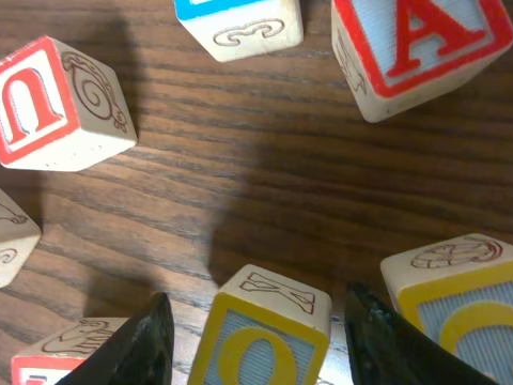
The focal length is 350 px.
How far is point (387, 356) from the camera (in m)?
0.068
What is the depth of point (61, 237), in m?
0.132
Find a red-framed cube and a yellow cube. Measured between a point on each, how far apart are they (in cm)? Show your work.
Red-framed cube: pixel (53, 103), depth ≈ 9.7 cm
Yellow cube: pixel (263, 347), depth ≈ 8.3 cm
Gap across the image ≈ 8.5 cm
Depth gap = 9.7 - 8.3 = 1.4 cm
Straight-line distance = sqrt(gap across the image^2 + depth gap^2) = sqrt(8.5^2 + 1.4^2) = 8.6 cm
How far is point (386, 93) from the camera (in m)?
0.076
